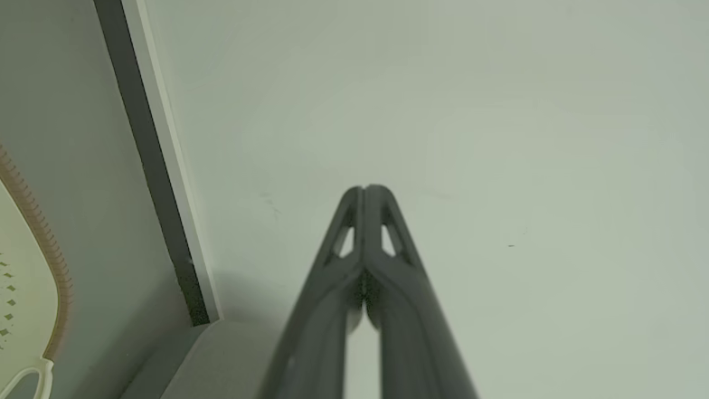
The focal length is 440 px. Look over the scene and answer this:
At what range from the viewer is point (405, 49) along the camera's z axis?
42.3cm

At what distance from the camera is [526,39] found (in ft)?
1.298

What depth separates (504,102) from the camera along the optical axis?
1.396 ft

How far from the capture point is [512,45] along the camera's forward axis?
40.2cm

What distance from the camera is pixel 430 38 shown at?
16.30 inches

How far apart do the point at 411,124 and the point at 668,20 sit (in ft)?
0.793

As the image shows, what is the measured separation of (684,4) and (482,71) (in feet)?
0.567

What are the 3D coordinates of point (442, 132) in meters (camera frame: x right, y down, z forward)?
(0.091, -0.068, 0.456)

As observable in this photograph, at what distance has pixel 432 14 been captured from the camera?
39.9 cm

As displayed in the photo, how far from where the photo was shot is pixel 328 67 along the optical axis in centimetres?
44.8

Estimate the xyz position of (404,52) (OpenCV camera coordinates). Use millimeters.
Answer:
(49, -141, 426)

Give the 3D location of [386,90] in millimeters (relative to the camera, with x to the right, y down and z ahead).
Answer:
(33, -110, 448)

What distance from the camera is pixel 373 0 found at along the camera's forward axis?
40.4 cm

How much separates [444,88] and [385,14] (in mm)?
90

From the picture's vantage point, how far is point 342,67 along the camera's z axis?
1.456ft
